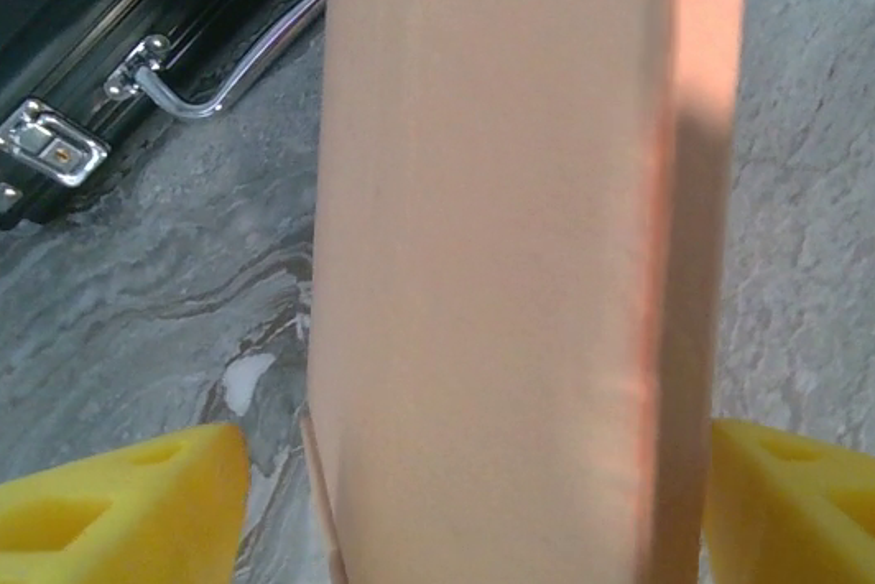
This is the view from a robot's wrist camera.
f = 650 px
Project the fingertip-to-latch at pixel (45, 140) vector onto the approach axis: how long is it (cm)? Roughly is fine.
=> 19 centimetres
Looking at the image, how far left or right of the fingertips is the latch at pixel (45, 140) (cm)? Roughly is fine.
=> left: 18 centimetres
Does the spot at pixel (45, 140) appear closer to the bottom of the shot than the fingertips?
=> no
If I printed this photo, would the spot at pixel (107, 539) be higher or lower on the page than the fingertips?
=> lower
